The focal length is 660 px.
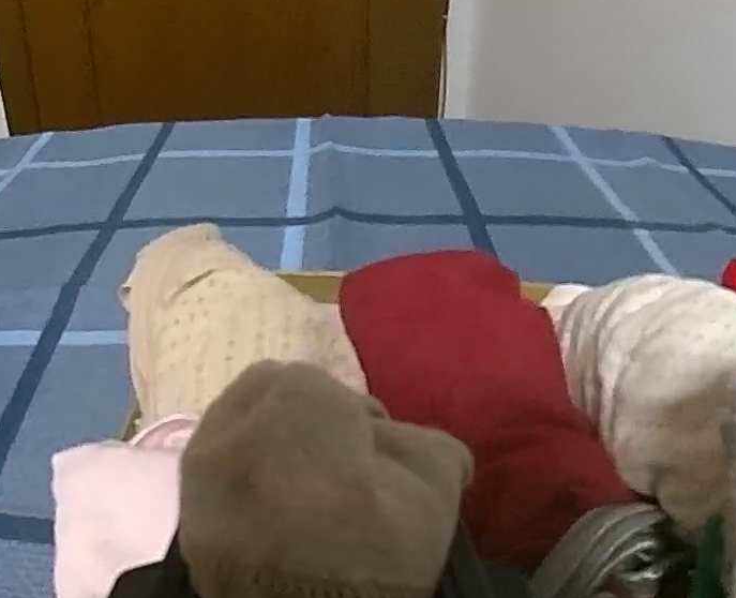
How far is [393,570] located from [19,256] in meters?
0.328

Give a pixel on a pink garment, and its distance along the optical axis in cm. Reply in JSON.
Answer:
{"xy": [109, 518], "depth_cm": 13.5}

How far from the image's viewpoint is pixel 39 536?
0.194m

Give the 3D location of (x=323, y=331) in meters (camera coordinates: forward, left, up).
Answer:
(0.200, 0.014, -0.010)

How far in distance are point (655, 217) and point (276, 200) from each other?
250 mm

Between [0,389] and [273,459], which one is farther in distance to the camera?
[0,389]

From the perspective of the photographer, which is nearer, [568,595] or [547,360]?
[568,595]

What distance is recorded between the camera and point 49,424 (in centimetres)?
23.6

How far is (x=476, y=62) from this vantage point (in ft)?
4.669

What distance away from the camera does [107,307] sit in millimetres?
302

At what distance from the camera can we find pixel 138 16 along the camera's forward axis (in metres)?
1.121

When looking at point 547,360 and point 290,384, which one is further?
point 547,360

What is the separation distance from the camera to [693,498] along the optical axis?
0.155 metres

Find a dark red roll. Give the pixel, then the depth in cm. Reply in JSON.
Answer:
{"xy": [457, 357], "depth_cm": 21.5}

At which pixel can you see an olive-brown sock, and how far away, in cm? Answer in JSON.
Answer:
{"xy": [318, 475], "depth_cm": 9.2}

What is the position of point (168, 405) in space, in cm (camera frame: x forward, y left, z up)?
(17.0, 5.4, -2.8)

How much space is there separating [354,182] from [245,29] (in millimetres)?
944

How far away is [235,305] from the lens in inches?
7.56

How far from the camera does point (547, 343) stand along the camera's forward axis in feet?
0.736

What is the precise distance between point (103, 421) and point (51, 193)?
0.234m
